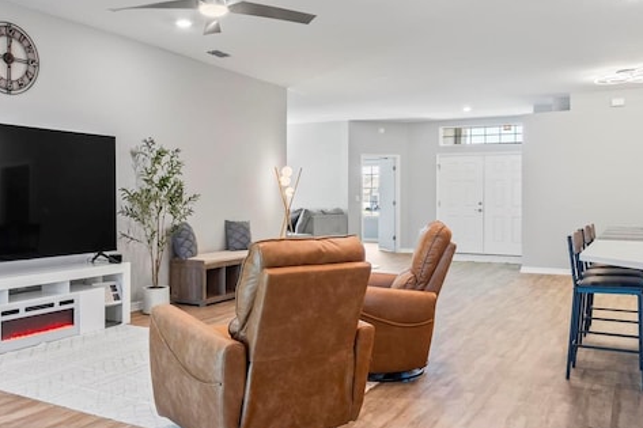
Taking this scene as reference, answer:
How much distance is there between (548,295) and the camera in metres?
7.42

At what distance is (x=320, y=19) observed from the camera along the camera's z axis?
5344mm

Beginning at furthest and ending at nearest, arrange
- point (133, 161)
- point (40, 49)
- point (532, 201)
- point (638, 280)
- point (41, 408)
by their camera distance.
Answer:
1. point (532, 201)
2. point (133, 161)
3. point (40, 49)
4. point (638, 280)
5. point (41, 408)

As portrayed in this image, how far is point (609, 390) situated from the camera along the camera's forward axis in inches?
152

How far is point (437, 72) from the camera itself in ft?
25.4

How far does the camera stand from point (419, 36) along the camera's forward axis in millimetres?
5909

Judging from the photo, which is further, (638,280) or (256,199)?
(256,199)

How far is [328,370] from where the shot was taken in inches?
106

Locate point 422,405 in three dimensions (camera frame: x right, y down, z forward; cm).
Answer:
(57, 109, 351)

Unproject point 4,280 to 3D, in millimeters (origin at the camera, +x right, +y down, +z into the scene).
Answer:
(-2361, 498, 4317)

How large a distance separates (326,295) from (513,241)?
986 centimetres

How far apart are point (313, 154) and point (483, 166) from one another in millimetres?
3489

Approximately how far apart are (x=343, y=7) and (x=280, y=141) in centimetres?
383

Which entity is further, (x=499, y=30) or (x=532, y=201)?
(x=532, y=201)

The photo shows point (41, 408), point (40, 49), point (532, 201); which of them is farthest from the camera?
point (532, 201)

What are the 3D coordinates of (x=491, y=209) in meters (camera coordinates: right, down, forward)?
(3.29, -0.09, 11.89)

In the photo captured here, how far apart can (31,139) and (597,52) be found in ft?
19.2

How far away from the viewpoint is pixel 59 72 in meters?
5.18

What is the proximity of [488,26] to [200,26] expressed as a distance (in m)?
2.69

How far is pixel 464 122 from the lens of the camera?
12326mm

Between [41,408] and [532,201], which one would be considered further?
[532,201]

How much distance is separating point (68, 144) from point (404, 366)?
11.0 feet

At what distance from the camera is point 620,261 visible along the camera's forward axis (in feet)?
9.84
